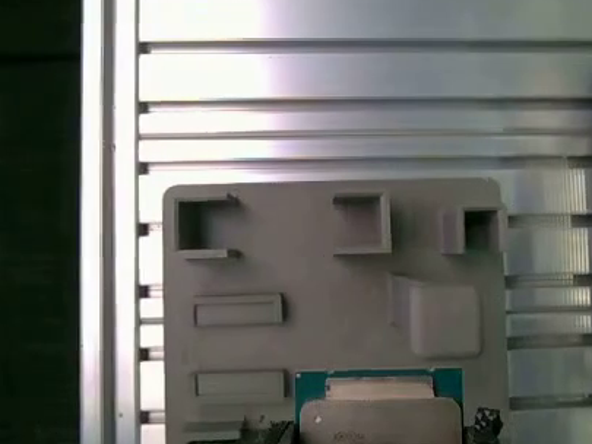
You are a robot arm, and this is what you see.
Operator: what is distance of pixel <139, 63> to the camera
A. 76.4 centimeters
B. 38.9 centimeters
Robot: B.
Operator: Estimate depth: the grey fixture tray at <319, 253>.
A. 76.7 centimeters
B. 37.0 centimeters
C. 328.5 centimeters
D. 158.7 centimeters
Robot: B.
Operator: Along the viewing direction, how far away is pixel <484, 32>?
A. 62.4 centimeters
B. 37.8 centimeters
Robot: B.
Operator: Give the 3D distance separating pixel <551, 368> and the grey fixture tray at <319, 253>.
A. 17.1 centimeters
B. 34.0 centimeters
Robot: A.
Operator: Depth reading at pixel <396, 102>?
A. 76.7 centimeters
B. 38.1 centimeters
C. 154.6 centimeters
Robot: B.
